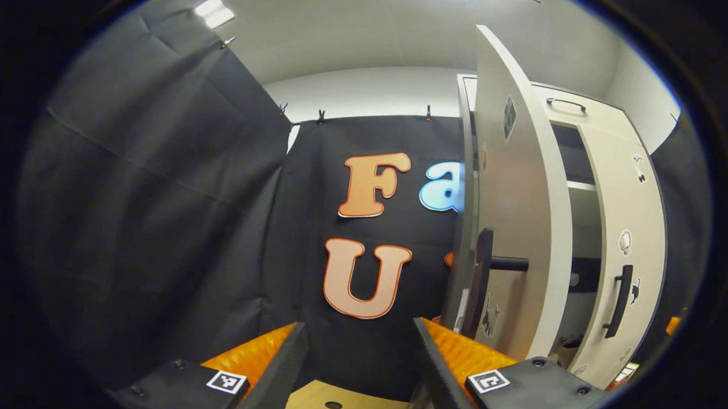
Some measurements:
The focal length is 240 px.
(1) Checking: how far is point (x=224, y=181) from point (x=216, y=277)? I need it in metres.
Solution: Roughly 0.362m.
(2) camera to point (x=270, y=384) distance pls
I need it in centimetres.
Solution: Roughly 6.3cm.
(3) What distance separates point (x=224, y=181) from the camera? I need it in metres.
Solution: Roughly 0.670m.
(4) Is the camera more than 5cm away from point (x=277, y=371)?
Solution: Yep.
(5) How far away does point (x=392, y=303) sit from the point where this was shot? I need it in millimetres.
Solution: Roughly 753mm.
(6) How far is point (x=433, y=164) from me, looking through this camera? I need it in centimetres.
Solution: Roughly 92.2cm.
